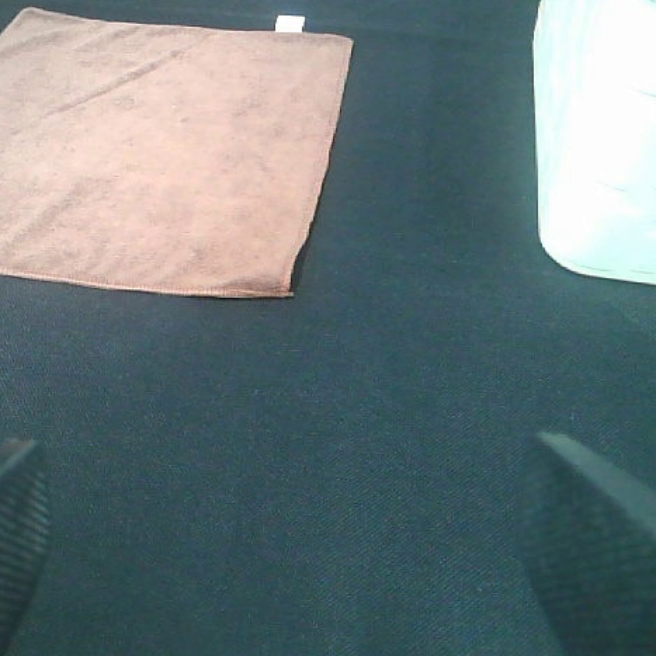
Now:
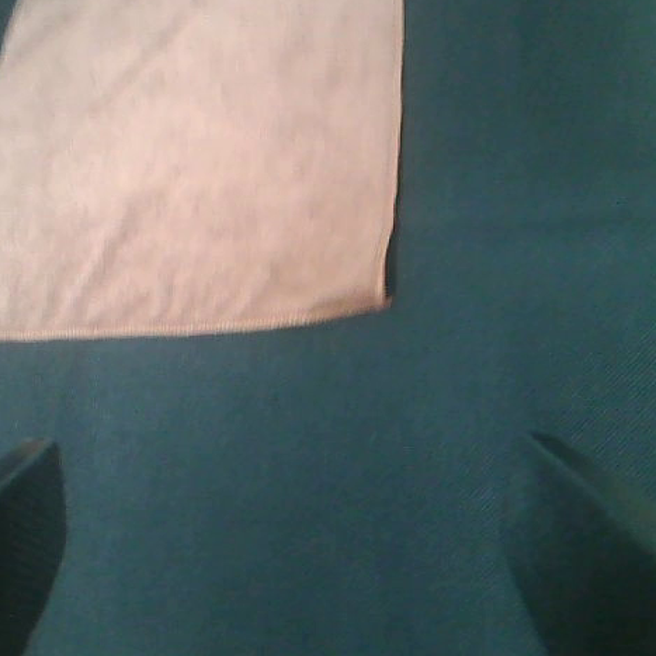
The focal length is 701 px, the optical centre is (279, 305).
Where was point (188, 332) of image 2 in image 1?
[108, 287]
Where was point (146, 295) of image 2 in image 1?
[76, 253]
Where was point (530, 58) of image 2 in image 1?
[430, 154]
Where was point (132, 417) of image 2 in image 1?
[36, 345]
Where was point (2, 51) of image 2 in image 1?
out of view
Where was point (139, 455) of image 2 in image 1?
[35, 377]
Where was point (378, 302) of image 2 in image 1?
[283, 292]
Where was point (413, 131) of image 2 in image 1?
[333, 182]
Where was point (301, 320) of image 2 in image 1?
[213, 294]
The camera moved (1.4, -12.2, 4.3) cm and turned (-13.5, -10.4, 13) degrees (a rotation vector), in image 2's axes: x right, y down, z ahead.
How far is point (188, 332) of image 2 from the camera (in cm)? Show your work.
In image 1: (108, 287)
Lens distortion: small
Without the rotation = (108, 287) rotated by (13.5, 10.4, -13) degrees = (217, 147)
Parallax in y = 147 - 332 = -185 px
Pixels from centre = 147 - 305 = -158 px
Depth = (focal length * move down - pixels from centre * move ahead) / parallax = (701 * (-12.2) - (-158) * 4.3) / (-185) = (-8552.2 - (-679.4)) / (-185) = -7872.8 / (-185) = 42.6 cm
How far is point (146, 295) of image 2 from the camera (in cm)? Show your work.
In image 1: (76, 253)
Lens distortion: small
Without the rotation = (76, 253) rotated by (13.5, 10.4, -13) degrees = (178, 121)
Parallax in y = 121 - 295 = -174 px
Pixels from centre = 121 - 305 = -184 px
Depth = (focal length * move down - pixels from centre * move ahead) / parallax = (701 * (-12.2) - (-184) * 4.3) / (-174) = (-8552.2 - (-791.2)) / (-174) = -7761 / (-174) = 44.6 cm
